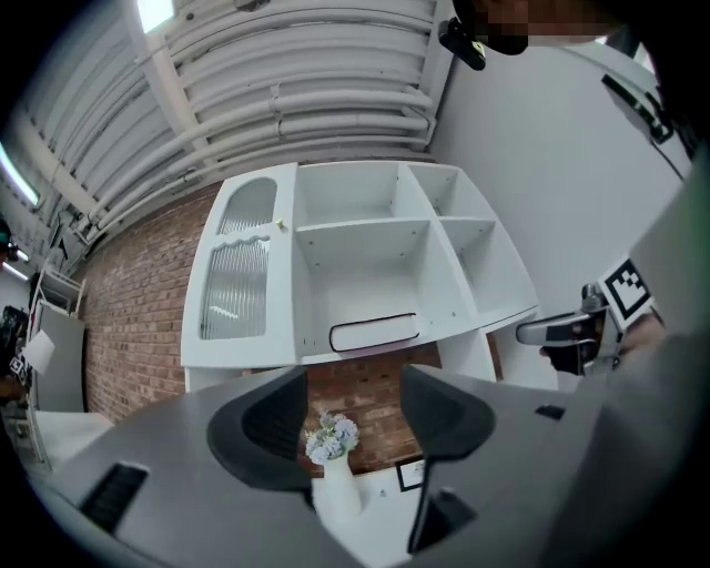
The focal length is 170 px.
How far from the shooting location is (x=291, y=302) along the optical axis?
1.066ft

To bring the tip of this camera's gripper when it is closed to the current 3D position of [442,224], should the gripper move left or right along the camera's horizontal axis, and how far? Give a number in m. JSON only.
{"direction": "right", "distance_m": 0.264}

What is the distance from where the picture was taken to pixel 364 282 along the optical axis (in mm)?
633

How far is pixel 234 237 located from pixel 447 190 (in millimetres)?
885

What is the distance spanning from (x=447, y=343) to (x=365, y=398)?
0.34 m

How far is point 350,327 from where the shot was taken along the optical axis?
0.932 ft

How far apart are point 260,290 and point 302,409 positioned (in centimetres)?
32.0

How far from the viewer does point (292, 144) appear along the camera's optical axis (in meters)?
0.92

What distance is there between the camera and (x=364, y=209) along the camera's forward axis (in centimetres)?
76.4

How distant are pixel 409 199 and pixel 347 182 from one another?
25.9 cm

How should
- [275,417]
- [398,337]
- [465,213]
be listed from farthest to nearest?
[465,213] > [398,337] > [275,417]

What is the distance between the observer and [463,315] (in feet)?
1.21

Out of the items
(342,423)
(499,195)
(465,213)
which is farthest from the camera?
(499,195)

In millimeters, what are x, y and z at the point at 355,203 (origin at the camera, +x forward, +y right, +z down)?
(729, 3, -367)

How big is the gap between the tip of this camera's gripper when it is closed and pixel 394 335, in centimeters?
18.4

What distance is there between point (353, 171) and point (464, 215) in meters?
0.51

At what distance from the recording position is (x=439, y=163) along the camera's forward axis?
112.5 cm

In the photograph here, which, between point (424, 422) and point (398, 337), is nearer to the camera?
point (424, 422)

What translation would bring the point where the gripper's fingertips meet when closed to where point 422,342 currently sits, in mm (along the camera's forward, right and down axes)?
(210, 130, 68)

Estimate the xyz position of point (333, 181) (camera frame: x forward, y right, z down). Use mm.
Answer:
(607, -86, -407)

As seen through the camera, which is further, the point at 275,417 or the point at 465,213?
the point at 465,213

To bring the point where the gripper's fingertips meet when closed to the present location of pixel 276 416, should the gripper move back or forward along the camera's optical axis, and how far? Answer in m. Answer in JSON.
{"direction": "back", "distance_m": 0.053}

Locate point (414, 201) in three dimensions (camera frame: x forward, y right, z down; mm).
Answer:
(526, 205, -282)

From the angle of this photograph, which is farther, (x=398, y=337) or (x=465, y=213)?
(x=465, y=213)

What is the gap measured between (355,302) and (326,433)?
417mm

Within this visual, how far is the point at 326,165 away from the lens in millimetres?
545

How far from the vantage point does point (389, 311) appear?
1.948 feet
